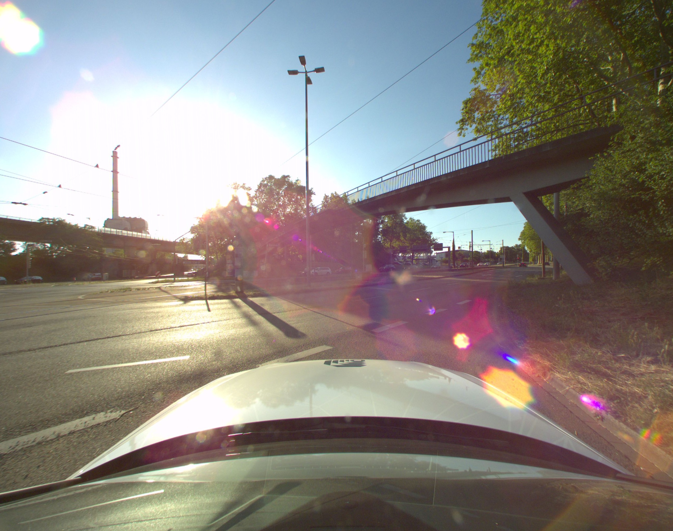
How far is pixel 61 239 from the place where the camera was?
6420 centimetres

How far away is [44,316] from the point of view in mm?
7921

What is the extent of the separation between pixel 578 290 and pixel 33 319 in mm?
16287

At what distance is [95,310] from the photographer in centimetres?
881

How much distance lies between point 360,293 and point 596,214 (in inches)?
375

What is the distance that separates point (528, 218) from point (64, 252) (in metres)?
97.7

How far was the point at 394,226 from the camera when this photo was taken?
79.4 meters

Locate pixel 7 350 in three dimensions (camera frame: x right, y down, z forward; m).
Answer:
(-6.05, 1.56, 4.57)

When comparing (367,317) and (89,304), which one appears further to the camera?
(89,304)

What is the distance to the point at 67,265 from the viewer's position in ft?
218

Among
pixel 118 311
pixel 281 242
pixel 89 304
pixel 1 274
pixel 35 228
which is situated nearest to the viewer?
pixel 118 311

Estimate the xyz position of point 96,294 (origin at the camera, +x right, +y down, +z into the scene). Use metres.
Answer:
(-13.67, 1.71, 14.10)

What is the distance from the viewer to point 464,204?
47.6 feet

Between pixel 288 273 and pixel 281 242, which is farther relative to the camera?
pixel 288 273

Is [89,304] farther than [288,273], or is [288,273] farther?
[288,273]

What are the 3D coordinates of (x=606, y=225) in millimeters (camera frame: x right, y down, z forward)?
(7226, -1025, 6865)

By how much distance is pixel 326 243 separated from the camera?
2489 inches

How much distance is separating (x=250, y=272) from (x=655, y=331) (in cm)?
5282

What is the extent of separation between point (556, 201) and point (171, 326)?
2108cm

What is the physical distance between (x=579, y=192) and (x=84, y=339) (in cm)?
1388

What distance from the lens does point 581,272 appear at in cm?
937

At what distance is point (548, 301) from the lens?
22.8ft

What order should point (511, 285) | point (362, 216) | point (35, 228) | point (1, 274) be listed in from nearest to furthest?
1. point (511, 285)
2. point (362, 216)
3. point (1, 274)
4. point (35, 228)
